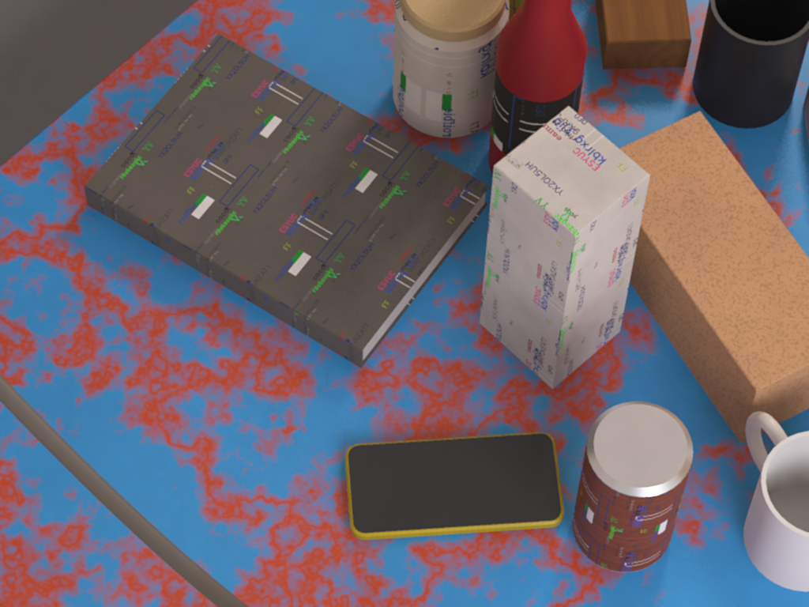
(1) What's the distance from my viewpoint to the mug @ x=790, y=499?
[A] 2.38 m
[B] 1.09 m
[C] 0.74 m
[D] 1.61 m
Solution: D
(2) Is the phone @ x=453, y=485 in excess of 0.8 m from the lens?
[A] No
[B] Yes
Solution: B
(3) Roughly how much farther back than the can @ x=631, y=486 is point x=603, y=21?
[A] 0.14 m
[B] 0.29 m
Solution: B
